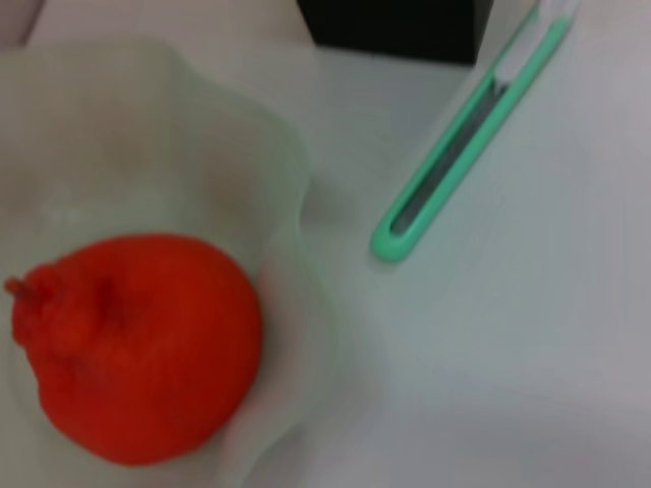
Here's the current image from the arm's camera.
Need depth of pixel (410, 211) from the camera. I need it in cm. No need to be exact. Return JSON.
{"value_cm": 24}
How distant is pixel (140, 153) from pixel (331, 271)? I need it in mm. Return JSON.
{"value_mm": 92}
